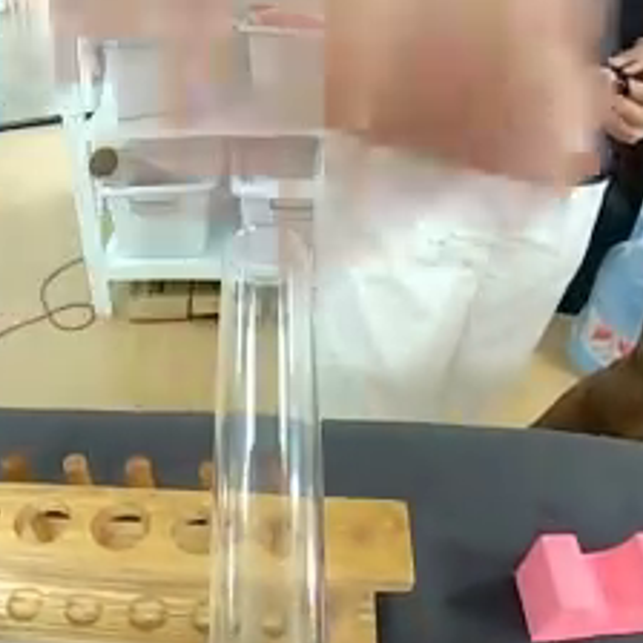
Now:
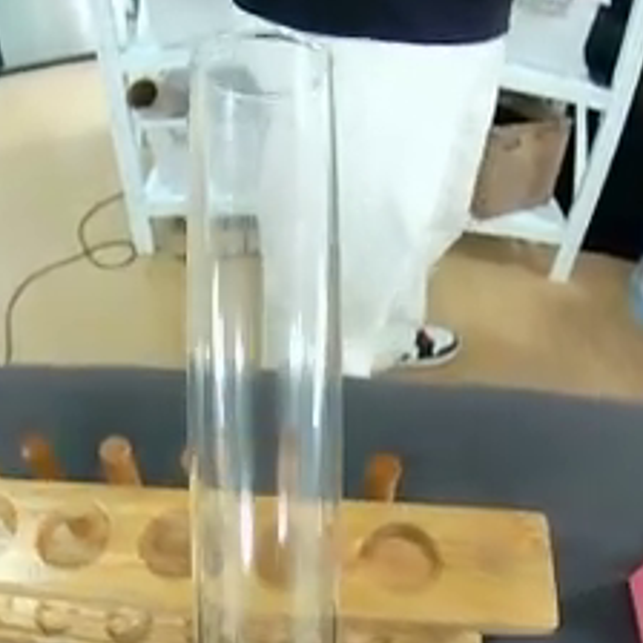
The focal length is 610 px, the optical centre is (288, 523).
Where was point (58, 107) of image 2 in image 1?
[24, 170]
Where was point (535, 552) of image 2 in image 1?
[395, 528]
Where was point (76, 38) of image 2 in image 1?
[43, 102]
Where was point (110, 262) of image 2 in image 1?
[70, 324]
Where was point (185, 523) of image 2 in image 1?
[134, 516]
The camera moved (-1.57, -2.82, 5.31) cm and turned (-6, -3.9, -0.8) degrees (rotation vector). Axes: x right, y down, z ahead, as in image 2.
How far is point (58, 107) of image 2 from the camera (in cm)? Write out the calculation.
Match in image 1: (24, 170)
Lens distortion: too large to triangulate
Estimated depth ≈ 199.2 cm
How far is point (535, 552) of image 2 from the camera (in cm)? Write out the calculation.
Match in image 1: (395, 528)
Lens distortion: too large to triangulate
Estimated depth ≈ 16.0 cm
